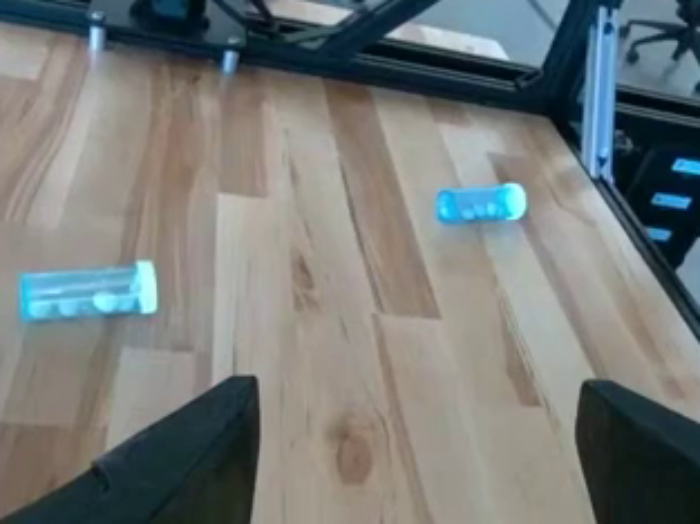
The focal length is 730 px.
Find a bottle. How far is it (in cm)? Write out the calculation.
Pixel: (90, 292)
Endpoints: (22, 295), (156, 287)
Span in the image = √((156 - 22)² + (295 - 287)²) = 134 px
Real span ≈ 6.2 cm
Distance = focal length × real span / span in the image = 730 × 6.2 / 134 = 33.8 cm
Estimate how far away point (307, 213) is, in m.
0.48
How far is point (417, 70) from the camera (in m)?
0.66
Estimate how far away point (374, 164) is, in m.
0.55
